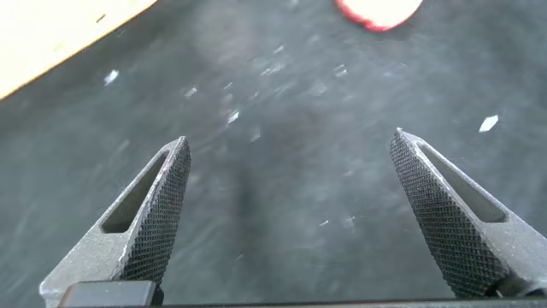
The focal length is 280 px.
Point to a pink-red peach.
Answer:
(375, 10)

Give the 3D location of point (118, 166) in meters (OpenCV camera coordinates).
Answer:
(-0.096, 0.009, 0.176)

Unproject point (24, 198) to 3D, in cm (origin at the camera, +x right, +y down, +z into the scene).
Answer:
(-14.6, 2.7, 16.3)

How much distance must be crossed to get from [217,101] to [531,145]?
0.923 feet

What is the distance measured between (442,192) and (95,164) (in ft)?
0.613

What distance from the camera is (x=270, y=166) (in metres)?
0.194

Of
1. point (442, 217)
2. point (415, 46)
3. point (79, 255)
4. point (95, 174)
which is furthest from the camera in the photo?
point (415, 46)

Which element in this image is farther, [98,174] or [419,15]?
[419,15]

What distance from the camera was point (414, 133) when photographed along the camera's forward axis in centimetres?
22.7

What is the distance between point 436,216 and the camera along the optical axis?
91 mm

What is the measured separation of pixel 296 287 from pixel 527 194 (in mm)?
216

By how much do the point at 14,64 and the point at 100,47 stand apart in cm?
5.0

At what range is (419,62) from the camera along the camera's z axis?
25.0 centimetres

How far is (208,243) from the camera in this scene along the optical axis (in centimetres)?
17.2

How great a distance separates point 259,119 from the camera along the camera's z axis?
0.666 ft

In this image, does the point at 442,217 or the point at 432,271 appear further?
the point at 432,271

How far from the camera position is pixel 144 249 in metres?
0.076

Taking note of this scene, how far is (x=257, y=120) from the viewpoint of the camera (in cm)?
20.2
